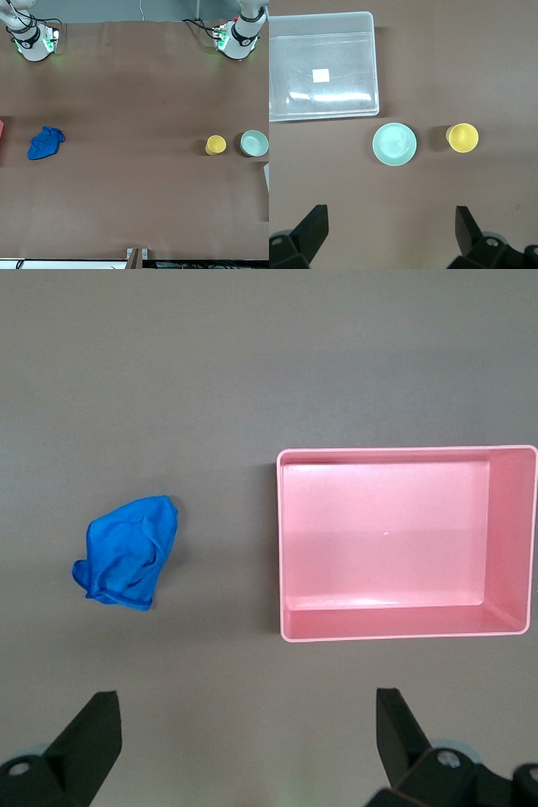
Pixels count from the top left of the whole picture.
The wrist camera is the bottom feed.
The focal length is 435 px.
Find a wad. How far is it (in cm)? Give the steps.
Position in the image: (129, 551)
Opposite edges: (105, 603), (143, 497)
Span in the image = √((143 − 105)² + (603 − 497)²) = 113 px
Real span ≈ 15.1 cm
Distance from the camera = focal length × real span ÷ span in the image = 435 × 15.1 ÷ 113 = 58.1 cm
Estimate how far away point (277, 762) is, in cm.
67.4
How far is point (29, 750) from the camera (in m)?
0.665
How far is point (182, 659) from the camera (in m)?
0.650
